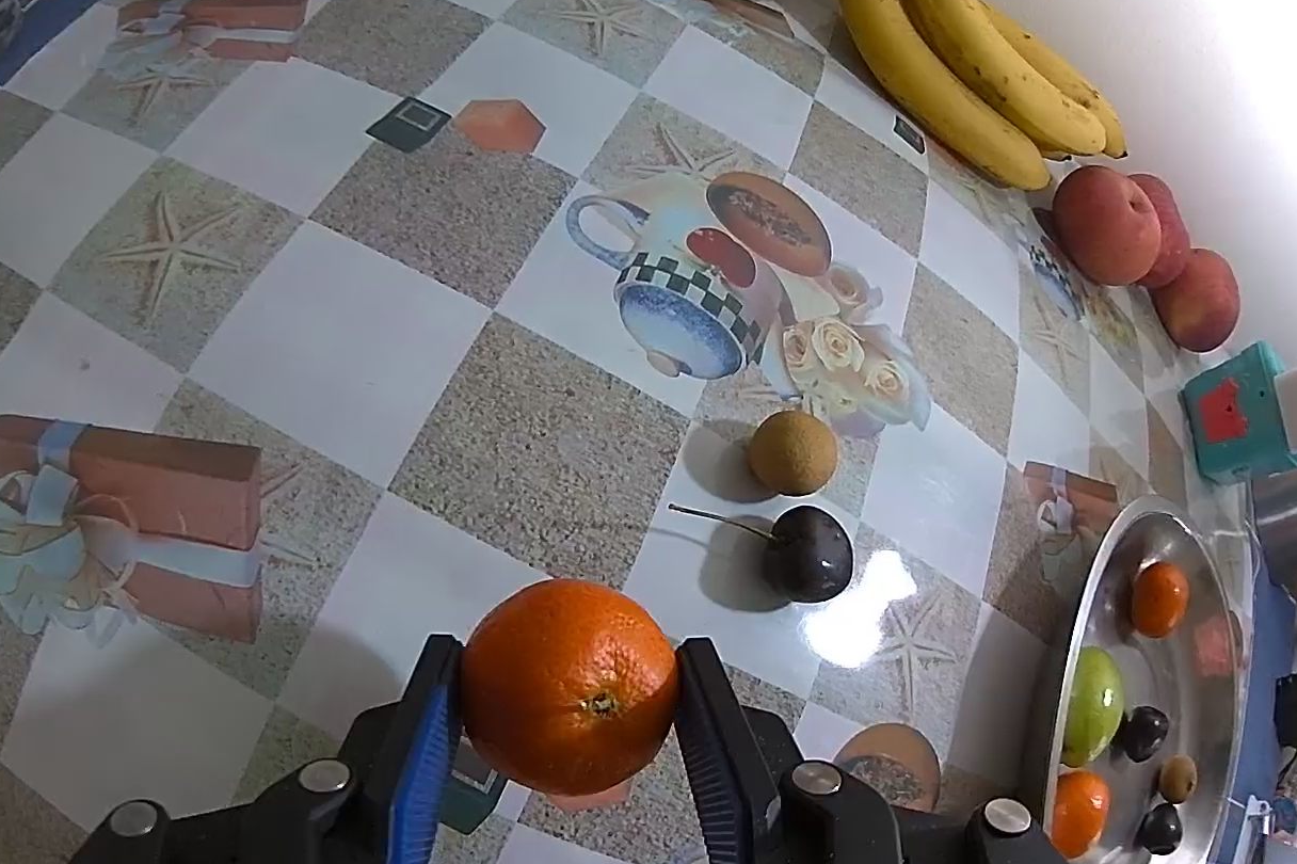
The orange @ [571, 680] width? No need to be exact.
4cm
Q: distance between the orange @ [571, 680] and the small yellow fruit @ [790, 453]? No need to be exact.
10cm
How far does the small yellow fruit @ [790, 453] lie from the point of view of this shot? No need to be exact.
17cm
